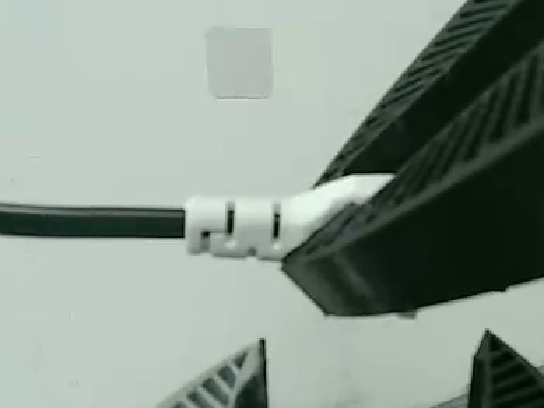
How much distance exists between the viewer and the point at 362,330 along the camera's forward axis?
59.5cm

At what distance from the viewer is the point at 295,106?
1.851 feet

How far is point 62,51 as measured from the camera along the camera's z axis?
1.637ft

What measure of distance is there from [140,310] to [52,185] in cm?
11.9

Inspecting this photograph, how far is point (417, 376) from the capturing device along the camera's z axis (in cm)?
61.9

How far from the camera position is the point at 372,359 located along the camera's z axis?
0.60m

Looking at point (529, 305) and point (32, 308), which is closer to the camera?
point (32, 308)

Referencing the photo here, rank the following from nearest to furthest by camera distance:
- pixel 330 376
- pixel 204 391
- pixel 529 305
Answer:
pixel 204 391 → pixel 330 376 → pixel 529 305

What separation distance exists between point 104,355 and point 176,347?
58 millimetres

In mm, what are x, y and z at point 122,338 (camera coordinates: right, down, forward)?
(-121, 110, 520)

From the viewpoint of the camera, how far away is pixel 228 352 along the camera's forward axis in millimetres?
550

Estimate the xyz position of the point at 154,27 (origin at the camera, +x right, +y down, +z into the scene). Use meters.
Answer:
(-0.092, -0.139, 0.522)

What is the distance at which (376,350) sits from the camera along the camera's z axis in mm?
601

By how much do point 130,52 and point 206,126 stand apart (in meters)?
0.08

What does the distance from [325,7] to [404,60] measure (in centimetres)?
9.3

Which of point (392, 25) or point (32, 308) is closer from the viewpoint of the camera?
point (32, 308)

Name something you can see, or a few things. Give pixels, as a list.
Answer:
- white plug [239,224]

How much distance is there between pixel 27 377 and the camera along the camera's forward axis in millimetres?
497
